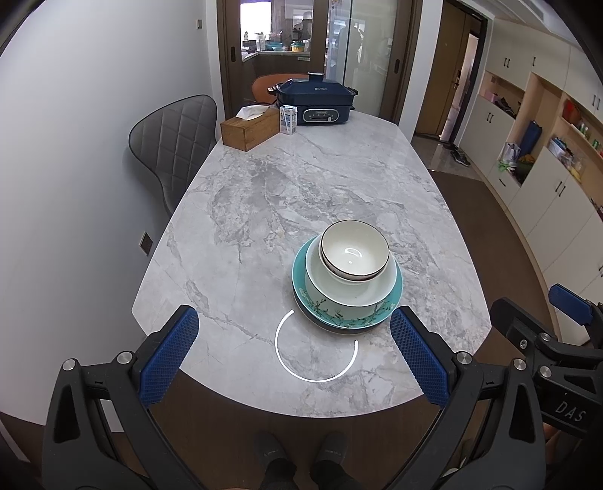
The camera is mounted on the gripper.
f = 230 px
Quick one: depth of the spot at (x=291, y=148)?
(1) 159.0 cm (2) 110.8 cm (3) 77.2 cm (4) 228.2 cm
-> (3) 77.2 cm
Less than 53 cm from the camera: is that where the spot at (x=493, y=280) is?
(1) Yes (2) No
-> (2) No
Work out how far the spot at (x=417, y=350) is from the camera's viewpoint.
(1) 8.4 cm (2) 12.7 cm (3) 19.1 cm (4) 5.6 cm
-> (1) 8.4 cm
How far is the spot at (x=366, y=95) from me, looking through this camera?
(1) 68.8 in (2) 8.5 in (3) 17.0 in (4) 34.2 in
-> (1) 68.8 in
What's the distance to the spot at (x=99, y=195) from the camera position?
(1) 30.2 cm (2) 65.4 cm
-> (2) 65.4 cm
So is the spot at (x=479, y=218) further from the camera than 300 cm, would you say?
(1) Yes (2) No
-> (2) No
